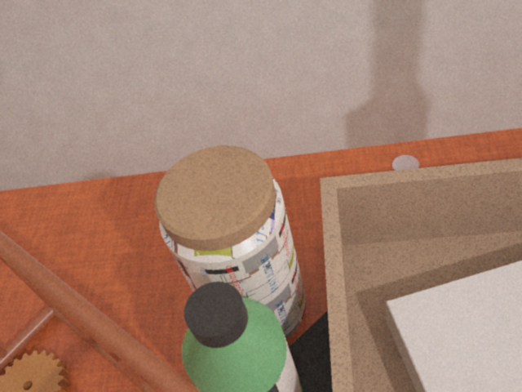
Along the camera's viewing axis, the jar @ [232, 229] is 28.0 centimeters out.
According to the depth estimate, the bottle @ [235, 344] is 26.5 centimeters from the camera.
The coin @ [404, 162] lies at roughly 47.2 centimeters from the camera.
